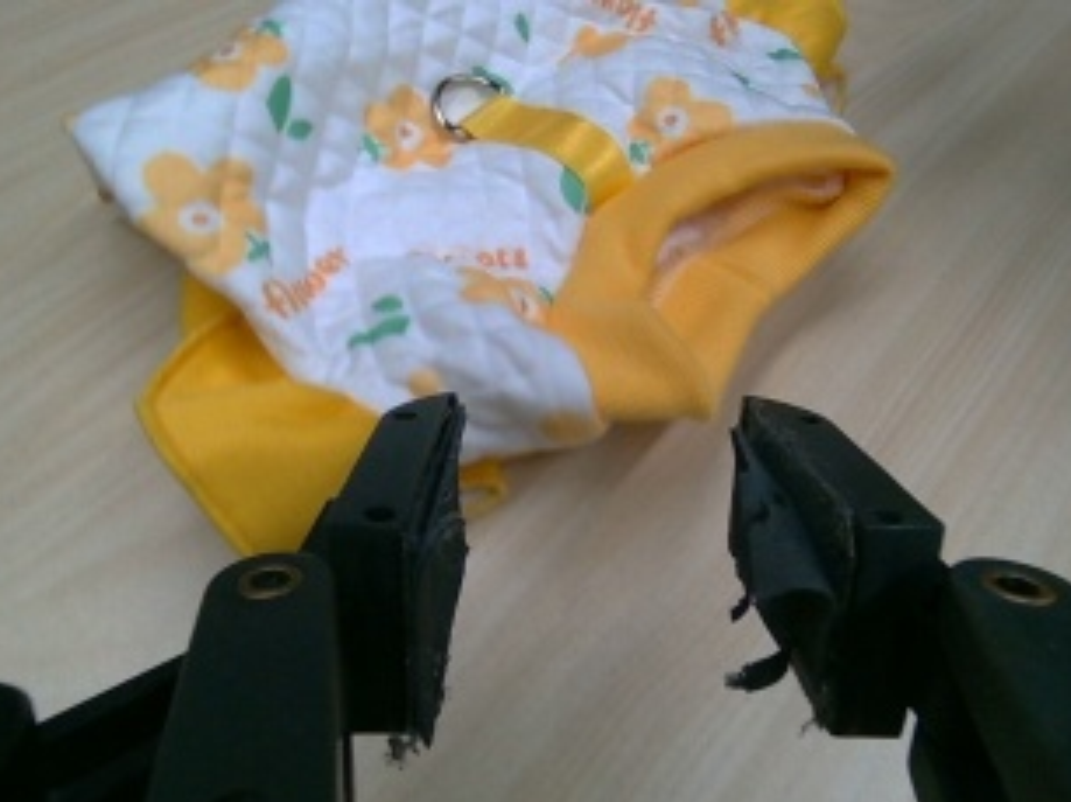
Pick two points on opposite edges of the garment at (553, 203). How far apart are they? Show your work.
Physical size ≈ 17.3 cm
Opposite edges: (188, 301), (844, 126)
Size in the image = √((844 - 188)² + (301 - 126)²) = 679 px
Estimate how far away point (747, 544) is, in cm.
9.2
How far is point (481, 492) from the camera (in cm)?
16.8
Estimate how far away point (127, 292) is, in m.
0.19
